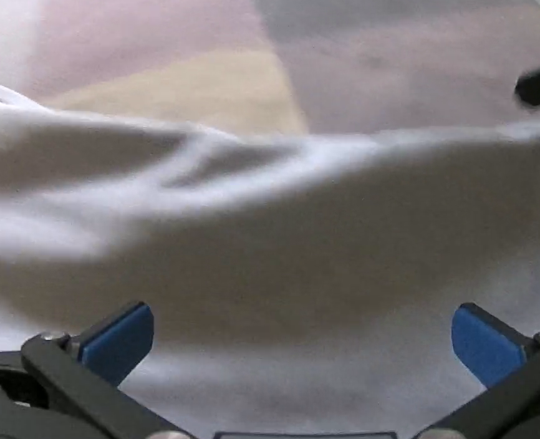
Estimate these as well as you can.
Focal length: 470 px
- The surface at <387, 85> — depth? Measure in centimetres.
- I'd estimate 26.4 centimeters.
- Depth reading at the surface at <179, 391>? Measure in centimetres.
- Estimated at 18.0 centimeters.
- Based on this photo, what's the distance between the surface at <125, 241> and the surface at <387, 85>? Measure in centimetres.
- Somewhere around 17.2 centimeters.
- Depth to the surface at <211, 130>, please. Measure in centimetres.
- Depth: 24.8 centimeters.
